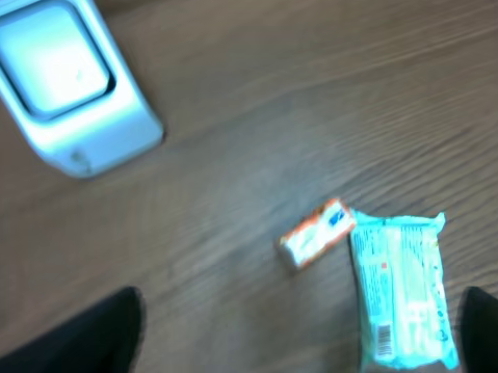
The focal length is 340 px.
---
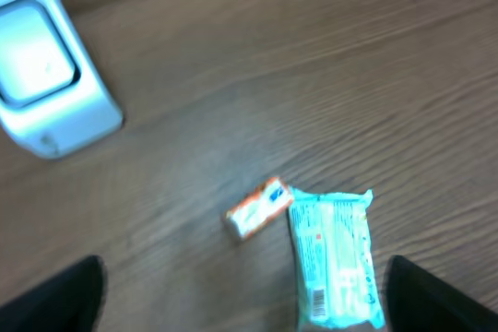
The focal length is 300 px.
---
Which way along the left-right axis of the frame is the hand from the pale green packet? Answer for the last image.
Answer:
Left.
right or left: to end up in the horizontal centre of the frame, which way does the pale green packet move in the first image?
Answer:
Left.
